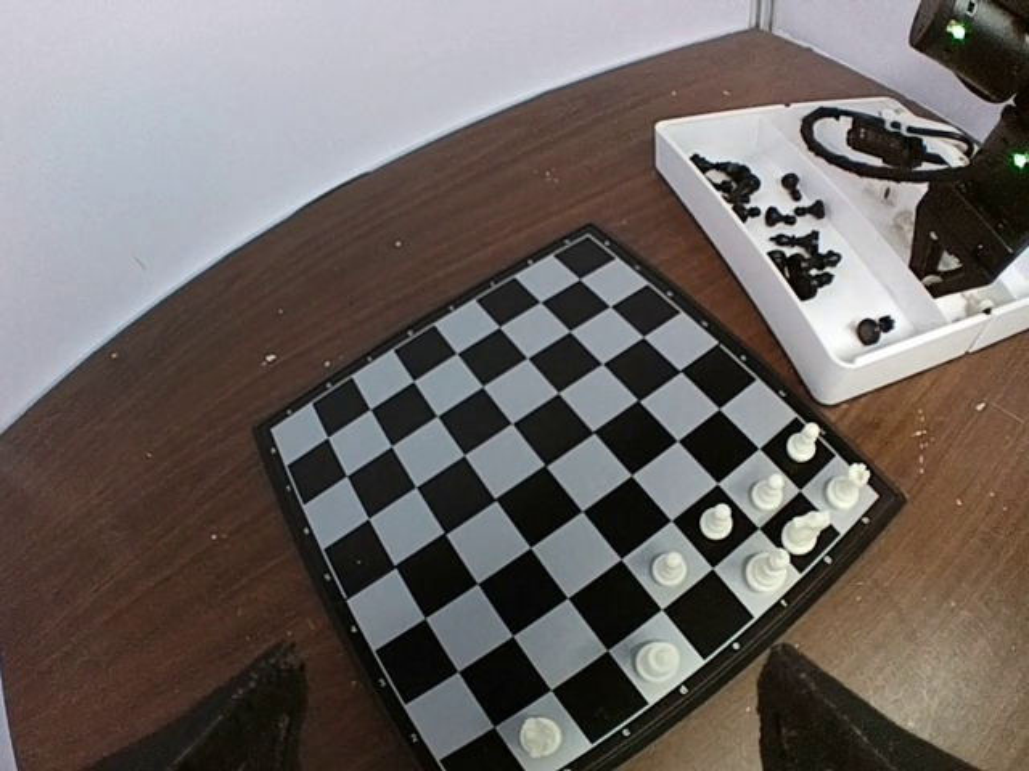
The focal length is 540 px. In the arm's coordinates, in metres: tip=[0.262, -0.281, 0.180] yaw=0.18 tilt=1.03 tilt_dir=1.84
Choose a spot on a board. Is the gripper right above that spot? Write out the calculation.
Board: pixel (484, 482)
Where the gripper would land: (581, 707)
Gap right in the picture: about -0.048 m
Gap up in the picture: about 0.114 m
Picture right, in the arm's axes = (cos(yaw), sin(yaw)) = (cos(0.18), sin(0.18)) = (0.984, 0.179)
Picture up, in the arm's axes = (-sin(yaw), cos(yaw)) = (-0.179, 0.984)
Move = gap right * picture right + gap up * picture up = -0.048 * (0.984, 0.179) + 0.114 * (-0.179, 0.984) = (-0.068, 0.104) m
New position = tip + move = (0.262, -0.281) + (-0.068, 0.104) = (0.194, -0.177) m
Length of the move = sqrt((-0.068)^2 + 0.104^2) = 0.124 m
Lined up (within 0.02 m)? 0.124 >= 0.02, so no
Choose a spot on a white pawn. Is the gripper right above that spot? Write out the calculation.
White pawn: pixel (844, 489)
Where the gripper would land: (581, 707)
Gap right in the picture: about 0.137 m
Gap up in the picture: about 0.091 m
Picture right, in the arm's axes = (cos(yaw), sin(yaw)) = (cos(0.18), sin(0.18)) = (0.984, 0.179)
Picture up, in the arm's axes = (-sin(yaw), cos(yaw)) = (-0.179, 0.984)
Move = gap right * picture right + gap up * picture up = 0.137 * (0.984, 0.179) + 0.091 * (-0.179, 0.984) = (0.119, 0.114) m
New position = tip + move = (0.262, -0.281) + (0.119, 0.114) = (0.381, -0.167) m
Length of the move = sqrt(0.119^2 + 0.114^2) = 0.165 m
Lined up (within 0.02 m)? 0.165 >= 0.02, so no
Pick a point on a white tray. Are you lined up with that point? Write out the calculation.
White tray: pixel (938, 330)
Where the gripper would land: (581, 707)
Gap right in the picture: about 0.227 m
Gap up in the picture: about 0.175 m
Picture right, in the arm's axes = (cos(yaw), sin(yaw)) = (cos(0.18), sin(0.18)) = (0.984, 0.179)
Picture up, in the arm's axes = (-sin(yaw), cos(yaw)) = (-0.179, 0.984)
Move = gap right * picture right + gap up * picture up = 0.227 * (0.984, 0.179) + 0.175 * (-0.179, 0.984) = (0.192, 0.213) m
New position = tip + move = (0.262, -0.281) + (0.192, 0.213) = (0.454, -0.068) m
Length of the move = sqrt(0.192^2 + 0.213^2) = 0.287 m
Lined up (within 0.02 m)? 0.287 >= 0.02, so no
